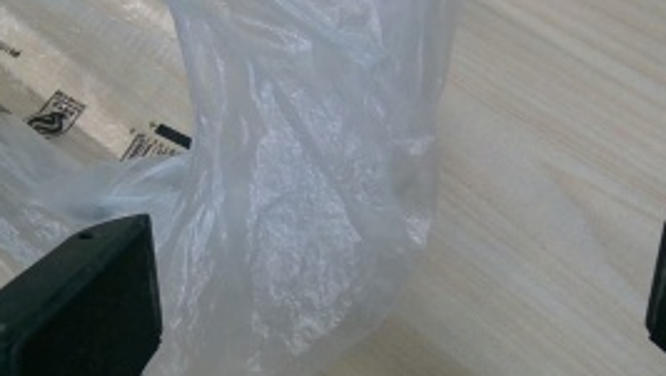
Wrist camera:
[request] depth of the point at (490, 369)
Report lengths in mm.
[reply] 157 mm, roughly.
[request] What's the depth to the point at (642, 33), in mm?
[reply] Its depth is about 190 mm.
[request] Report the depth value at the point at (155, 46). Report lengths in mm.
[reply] The depth is 209 mm.
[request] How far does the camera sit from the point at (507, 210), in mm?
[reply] It's about 173 mm away.
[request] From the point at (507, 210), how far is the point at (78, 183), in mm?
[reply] That's roughly 145 mm.
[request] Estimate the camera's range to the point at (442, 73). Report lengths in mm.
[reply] About 192 mm from the camera.
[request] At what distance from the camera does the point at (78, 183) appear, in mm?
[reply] I'd say 190 mm.
